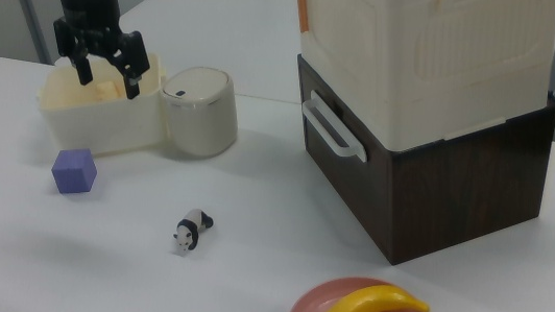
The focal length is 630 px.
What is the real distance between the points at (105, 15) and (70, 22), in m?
0.050
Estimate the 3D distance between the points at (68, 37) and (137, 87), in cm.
12.9
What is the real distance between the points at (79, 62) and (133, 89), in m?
0.101
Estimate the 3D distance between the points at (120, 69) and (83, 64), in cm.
9.0
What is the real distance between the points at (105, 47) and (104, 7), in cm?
6.1
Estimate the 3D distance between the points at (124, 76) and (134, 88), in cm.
2.3
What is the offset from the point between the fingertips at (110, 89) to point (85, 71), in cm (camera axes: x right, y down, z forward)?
-3.9, -2.7, 0.8
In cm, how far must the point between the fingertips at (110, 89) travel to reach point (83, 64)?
5.5
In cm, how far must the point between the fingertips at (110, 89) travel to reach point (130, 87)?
5.5
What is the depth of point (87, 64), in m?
0.955
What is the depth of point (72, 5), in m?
0.832
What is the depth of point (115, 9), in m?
0.860
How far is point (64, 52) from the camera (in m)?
0.937
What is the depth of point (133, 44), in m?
0.860
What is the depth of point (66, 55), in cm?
94.0
